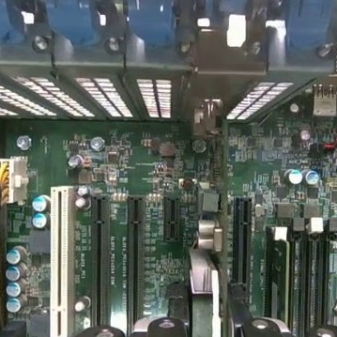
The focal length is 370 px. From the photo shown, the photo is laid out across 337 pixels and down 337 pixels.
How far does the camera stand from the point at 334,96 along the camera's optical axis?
19.9 cm

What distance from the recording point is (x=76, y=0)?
9.1cm

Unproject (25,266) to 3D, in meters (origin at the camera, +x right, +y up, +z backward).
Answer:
(-0.081, -0.056, -0.213)

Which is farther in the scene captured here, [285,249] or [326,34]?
[285,249]

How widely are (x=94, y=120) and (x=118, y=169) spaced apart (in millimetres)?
31

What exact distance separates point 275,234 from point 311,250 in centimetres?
3.1

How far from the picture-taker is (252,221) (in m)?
0.214

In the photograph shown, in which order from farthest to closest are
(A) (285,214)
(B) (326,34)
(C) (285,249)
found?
(A) (285,214), (C) (285,249), (B) (326,34)

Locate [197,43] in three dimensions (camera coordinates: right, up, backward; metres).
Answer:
(0.008, 0.036, -0.107)

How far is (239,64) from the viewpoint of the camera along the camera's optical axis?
109 millimetres

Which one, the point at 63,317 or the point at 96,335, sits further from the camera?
the point at 63,317

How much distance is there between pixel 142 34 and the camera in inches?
3.94

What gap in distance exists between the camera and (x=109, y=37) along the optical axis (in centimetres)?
10.6

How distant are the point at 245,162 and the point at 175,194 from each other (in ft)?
0.148

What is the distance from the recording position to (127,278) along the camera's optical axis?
213mm

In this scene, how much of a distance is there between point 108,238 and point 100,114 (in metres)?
0.070

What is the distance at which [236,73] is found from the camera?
0.361 ft
